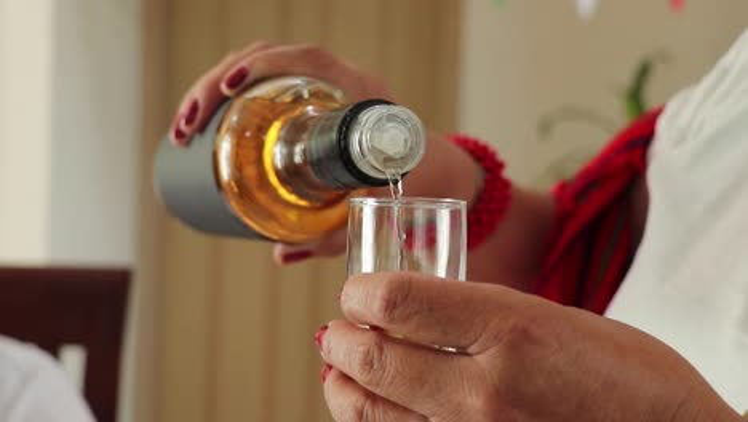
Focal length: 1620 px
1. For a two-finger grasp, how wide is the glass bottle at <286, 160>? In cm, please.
8.1
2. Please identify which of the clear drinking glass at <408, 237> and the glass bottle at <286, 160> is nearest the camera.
clear drinking glass
